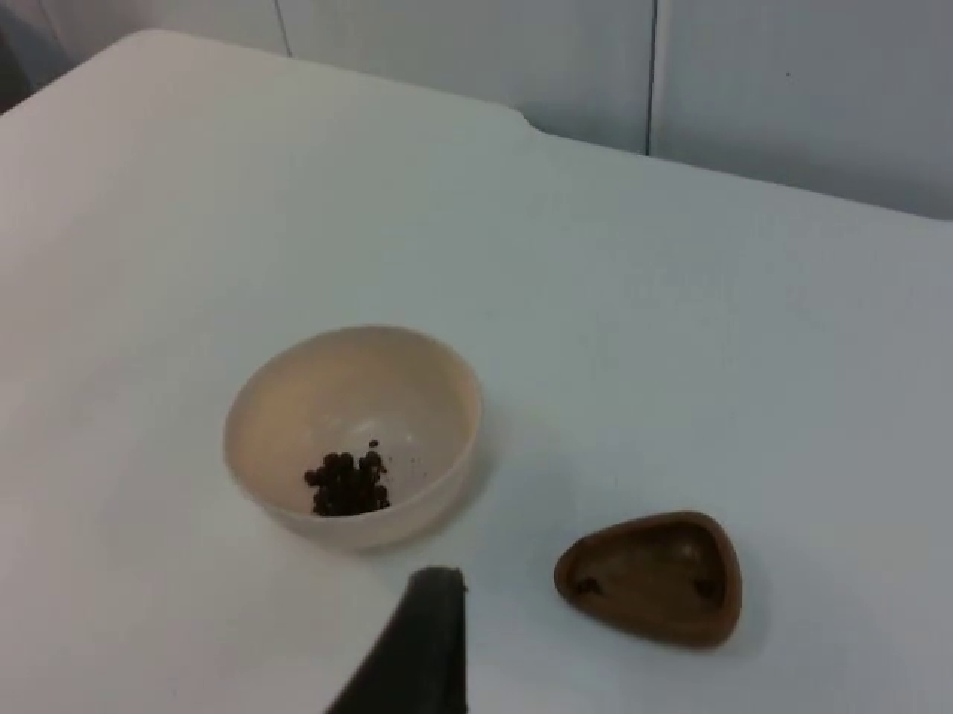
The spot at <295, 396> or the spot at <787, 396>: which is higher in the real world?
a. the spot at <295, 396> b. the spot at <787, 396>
a
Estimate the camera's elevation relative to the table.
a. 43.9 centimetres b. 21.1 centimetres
a
